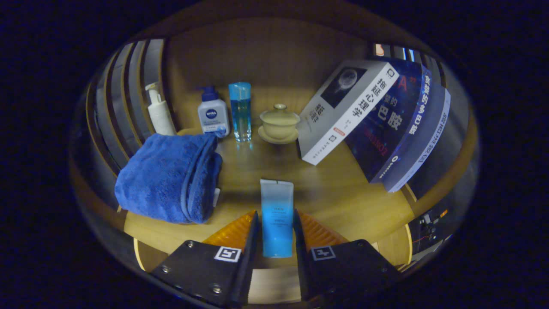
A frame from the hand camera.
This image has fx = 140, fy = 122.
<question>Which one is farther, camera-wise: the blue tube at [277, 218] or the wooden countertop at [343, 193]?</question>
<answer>the wooden countertop</answer>
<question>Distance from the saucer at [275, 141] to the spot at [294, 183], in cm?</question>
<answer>11.1 centimeters</answer>
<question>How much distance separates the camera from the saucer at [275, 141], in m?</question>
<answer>0.279 meters</answer>
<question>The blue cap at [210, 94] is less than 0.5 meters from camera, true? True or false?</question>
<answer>true</answer>
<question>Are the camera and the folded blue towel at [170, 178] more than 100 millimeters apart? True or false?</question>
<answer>true</answer>
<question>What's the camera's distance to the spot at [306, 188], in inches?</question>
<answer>8.3 inches</answer>
